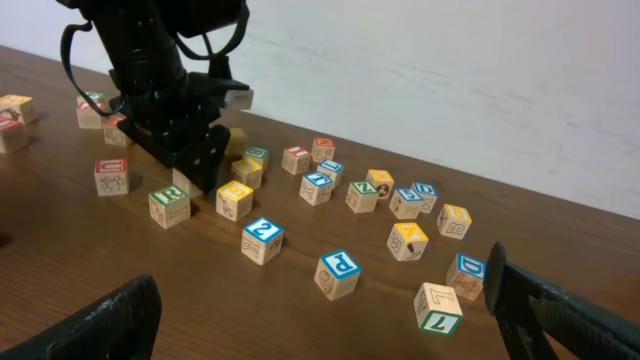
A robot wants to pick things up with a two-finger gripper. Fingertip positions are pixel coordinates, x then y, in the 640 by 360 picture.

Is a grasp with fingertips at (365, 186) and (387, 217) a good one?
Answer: No

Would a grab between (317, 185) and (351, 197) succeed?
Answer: No

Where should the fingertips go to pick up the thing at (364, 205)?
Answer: [[339, 194], [382, 208]]

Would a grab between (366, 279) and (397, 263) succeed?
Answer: No

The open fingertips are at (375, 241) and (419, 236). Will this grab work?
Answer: Yes

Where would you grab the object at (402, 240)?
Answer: [[375, 227], [433, 271]]

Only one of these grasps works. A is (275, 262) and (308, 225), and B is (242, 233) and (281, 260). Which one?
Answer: B

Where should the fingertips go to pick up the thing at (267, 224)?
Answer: [[233, 231], [292, 260]]

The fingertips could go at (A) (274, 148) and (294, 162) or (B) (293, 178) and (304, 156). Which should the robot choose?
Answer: B

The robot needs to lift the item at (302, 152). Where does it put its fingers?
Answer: [[275, 161], [314, 168]]

